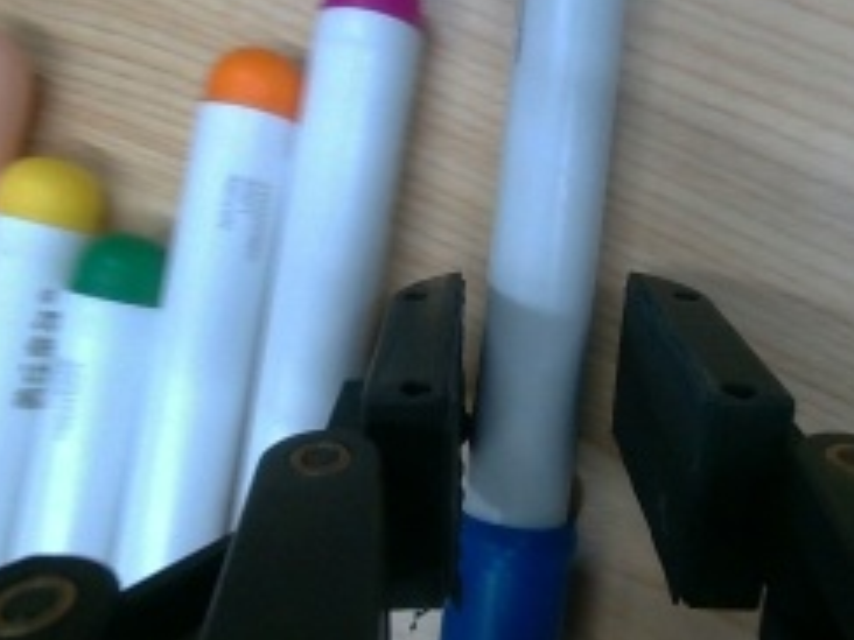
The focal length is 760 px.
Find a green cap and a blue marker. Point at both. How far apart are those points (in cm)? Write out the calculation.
Green cap: at (120, 264), depth ≈ 10.9 cm
Blue marker: at (502, 620), depth ≈ 10.0 cm
Gap in the image plane ≈ 7.2 cm
Depth gap = 10.9 − 10.0 = 0.9 cm
Distance = √(gap in the image plane² + depth gap²) = √(7.2² + 0.9²) = 7.3 cm
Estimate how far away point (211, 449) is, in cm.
10.5
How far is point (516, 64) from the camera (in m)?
0.105
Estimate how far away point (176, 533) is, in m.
0.105
